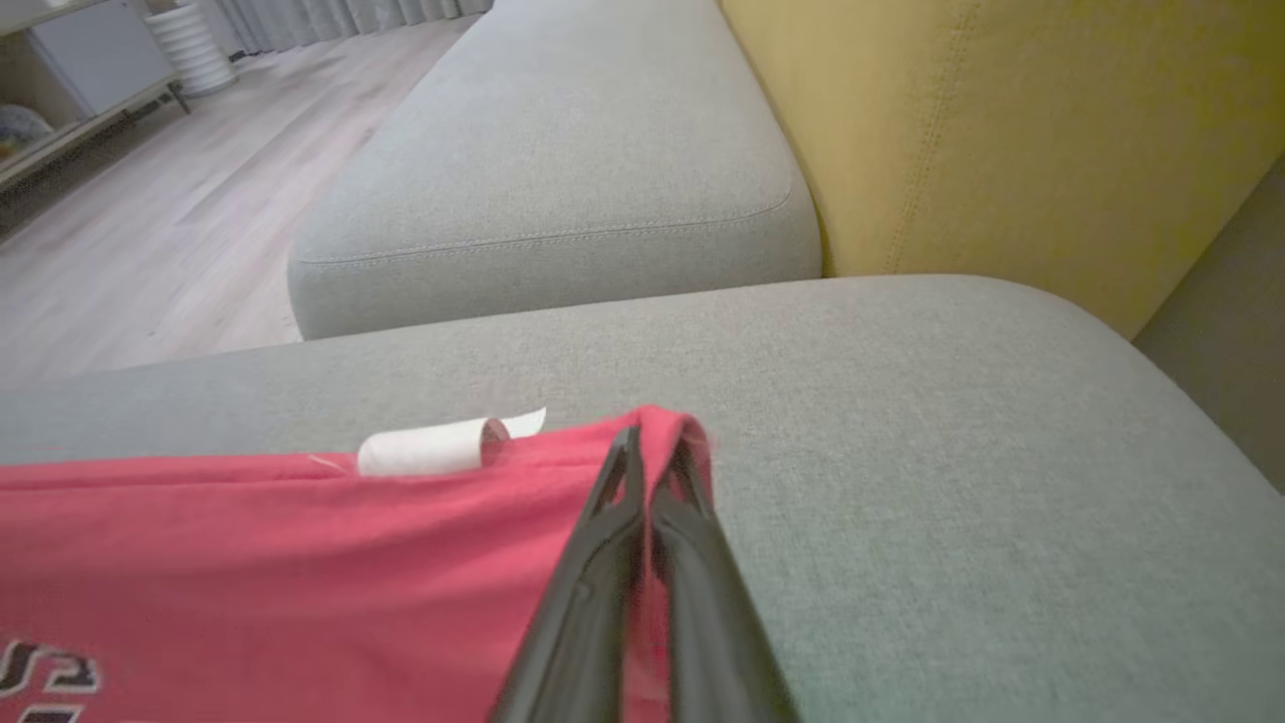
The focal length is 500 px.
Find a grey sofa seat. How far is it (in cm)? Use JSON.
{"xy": [573, 177], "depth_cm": 47.5}
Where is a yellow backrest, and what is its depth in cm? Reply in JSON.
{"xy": [1037, 142], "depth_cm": 32.5}
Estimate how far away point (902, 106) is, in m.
0.355
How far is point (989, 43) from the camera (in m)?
0.293
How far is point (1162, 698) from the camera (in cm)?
15.2
